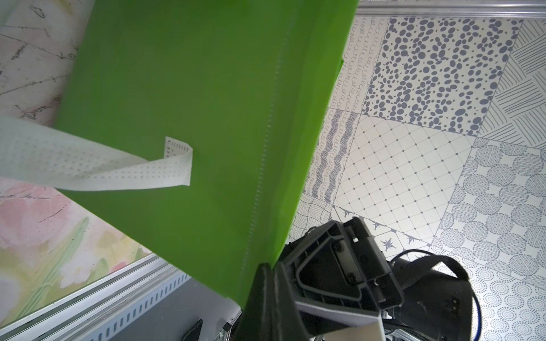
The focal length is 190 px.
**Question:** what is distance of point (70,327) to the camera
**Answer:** 27.8 centimeters

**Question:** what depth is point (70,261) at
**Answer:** 25.7 centimeters

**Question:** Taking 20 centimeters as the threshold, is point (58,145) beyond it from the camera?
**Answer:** no

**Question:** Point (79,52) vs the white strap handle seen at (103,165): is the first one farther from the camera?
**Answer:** yes

